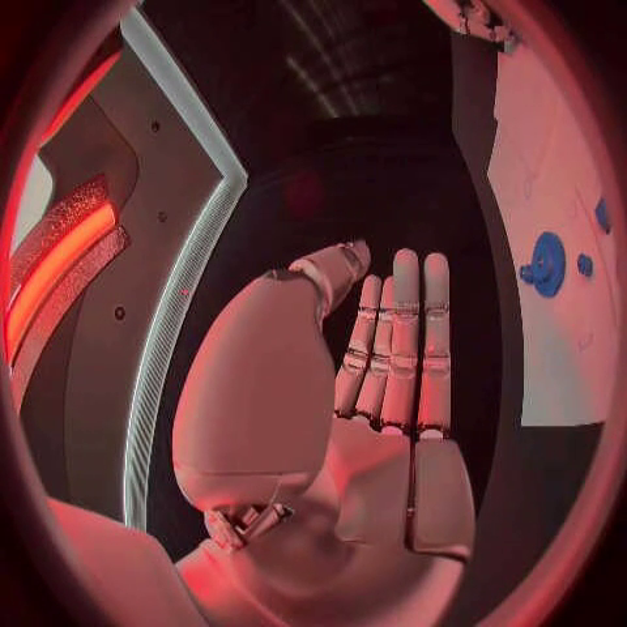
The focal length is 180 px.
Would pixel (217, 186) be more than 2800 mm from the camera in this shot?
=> No
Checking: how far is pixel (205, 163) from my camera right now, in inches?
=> 52.8 in.
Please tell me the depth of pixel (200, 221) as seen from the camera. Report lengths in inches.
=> Maybe 54.0 in.
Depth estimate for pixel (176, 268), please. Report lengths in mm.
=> Estimated at 1242 mm.
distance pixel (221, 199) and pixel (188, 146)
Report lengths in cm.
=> Somewhere around 56.1 cm.
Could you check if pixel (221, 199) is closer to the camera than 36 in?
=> No
